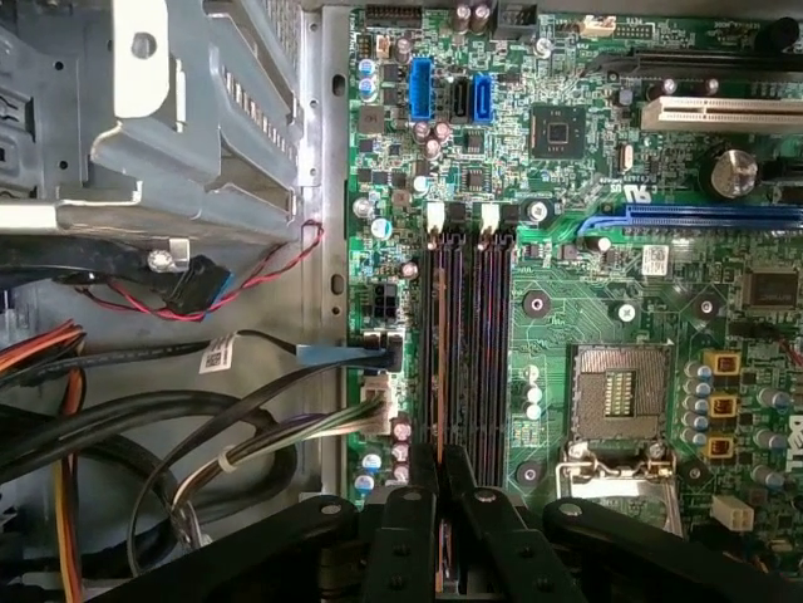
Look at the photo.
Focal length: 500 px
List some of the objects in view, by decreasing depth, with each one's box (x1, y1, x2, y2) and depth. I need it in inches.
1. green motherboard: [345, 5, 803, 579]; 8.2 in
2. black cable: [0, 340, 210, 389]; 7.5 in
3. black cable: [0, 394, 230, 485]; 6.5 in
4. multicolored wire bundle: [173, 399, 383, 511]; 6.3 in
5. black cable: [0, 389, 238, 469]; 6.0 in

